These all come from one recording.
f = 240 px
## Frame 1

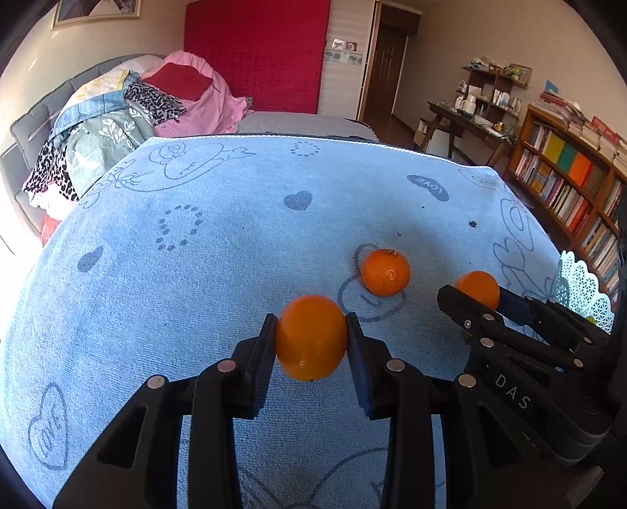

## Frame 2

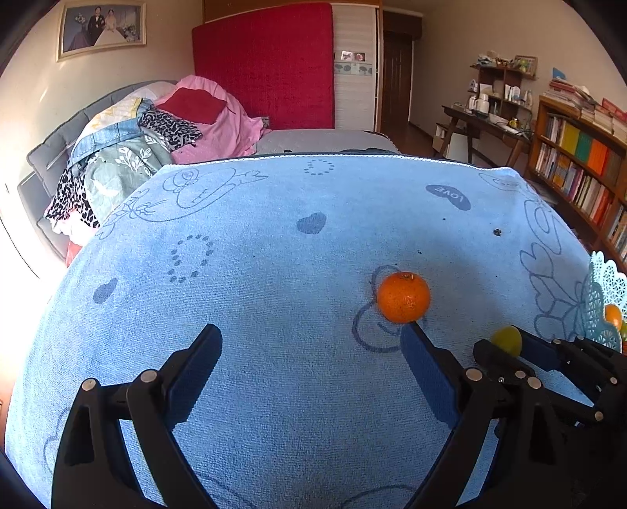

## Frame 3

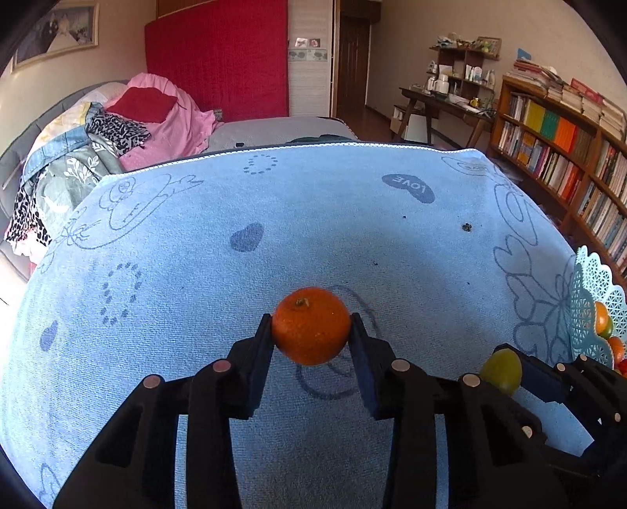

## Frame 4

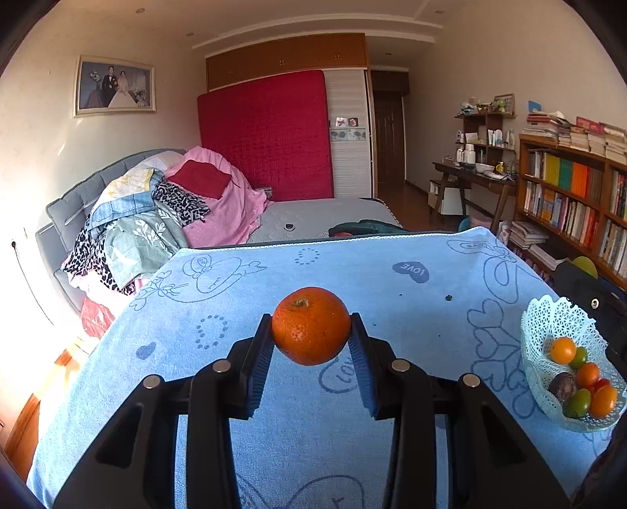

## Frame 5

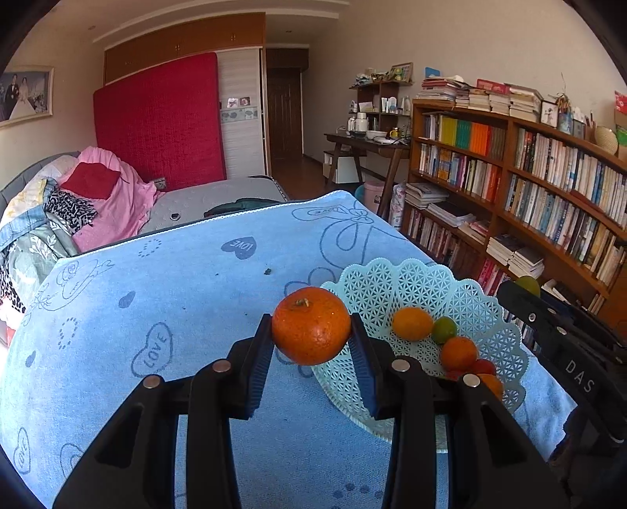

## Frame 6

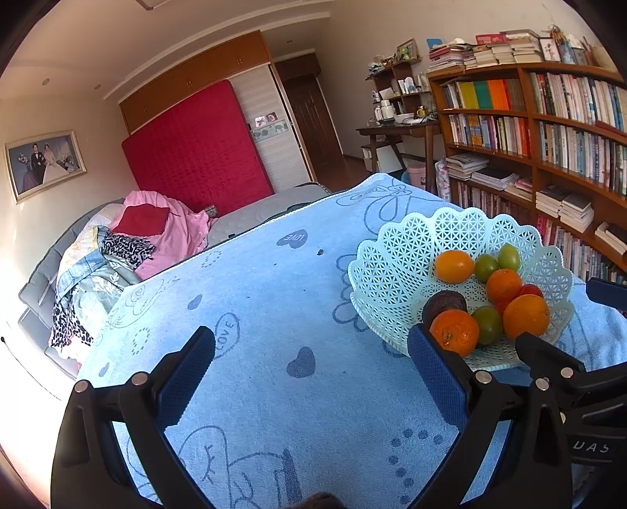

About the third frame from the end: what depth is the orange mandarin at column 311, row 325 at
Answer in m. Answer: Roughly 0.101 m from the viewpoint.
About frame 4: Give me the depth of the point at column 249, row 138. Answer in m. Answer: About 2.815 m from the camera.
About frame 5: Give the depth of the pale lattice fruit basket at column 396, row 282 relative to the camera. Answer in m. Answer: 0.268 m from the camera.
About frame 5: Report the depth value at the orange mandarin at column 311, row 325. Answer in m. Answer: Approximately 0.101 m.
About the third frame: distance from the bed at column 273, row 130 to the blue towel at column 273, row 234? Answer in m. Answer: Straight line: 1.613 m.
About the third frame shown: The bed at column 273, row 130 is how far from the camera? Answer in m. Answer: 1.541 m from the camera.
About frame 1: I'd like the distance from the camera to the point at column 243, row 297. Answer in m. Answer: Roughly 0.169 m.
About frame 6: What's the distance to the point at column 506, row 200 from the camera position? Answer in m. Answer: Close to 1.105 m.
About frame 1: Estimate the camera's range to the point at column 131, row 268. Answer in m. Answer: Around 0.169 m.
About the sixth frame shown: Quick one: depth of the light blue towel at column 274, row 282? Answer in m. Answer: About 0.359 m.
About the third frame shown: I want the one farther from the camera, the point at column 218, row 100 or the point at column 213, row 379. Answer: Looks like the point at column 218, row 100.
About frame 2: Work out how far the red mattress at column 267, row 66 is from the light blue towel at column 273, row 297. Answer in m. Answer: Around 3.063 m, point to point.
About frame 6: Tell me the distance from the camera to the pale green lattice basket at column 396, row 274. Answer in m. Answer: The camera is 0.249 m from the pale green lattice basket at column 396, row 274.
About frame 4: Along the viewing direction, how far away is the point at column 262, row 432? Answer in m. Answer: It's 0.182 m away.
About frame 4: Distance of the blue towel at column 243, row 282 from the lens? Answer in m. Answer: About 0.412 m from the camera.
